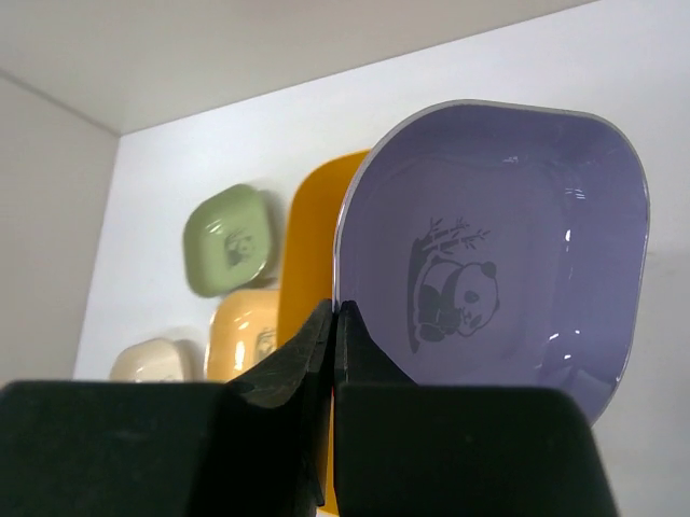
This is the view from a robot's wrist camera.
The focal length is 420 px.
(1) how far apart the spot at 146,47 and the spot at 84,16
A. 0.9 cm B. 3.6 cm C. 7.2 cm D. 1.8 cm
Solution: C. 7.2 cm
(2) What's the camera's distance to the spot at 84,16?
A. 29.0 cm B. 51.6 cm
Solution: B. 51.6 cm
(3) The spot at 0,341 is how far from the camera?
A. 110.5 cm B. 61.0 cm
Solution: B. 61.0 cm
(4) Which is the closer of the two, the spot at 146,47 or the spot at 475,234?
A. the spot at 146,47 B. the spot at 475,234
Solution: B. the spot at 475,234
